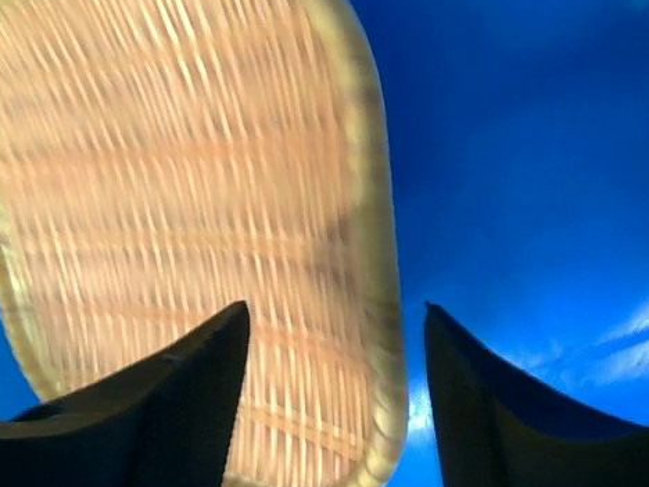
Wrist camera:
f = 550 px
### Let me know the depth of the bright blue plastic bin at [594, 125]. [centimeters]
Estimated at 18.3 centimeters.

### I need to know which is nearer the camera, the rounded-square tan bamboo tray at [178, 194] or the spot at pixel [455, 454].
The closer one is the spot at pixel [455, 454].

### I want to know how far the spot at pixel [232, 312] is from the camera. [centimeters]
Somewhere near 13.8 centimeters.

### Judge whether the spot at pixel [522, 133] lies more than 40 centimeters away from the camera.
Nope.

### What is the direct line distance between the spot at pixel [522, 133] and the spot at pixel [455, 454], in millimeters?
That's roughly 130 millimeters.

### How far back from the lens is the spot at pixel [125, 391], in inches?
Approximately 3.5 inches.

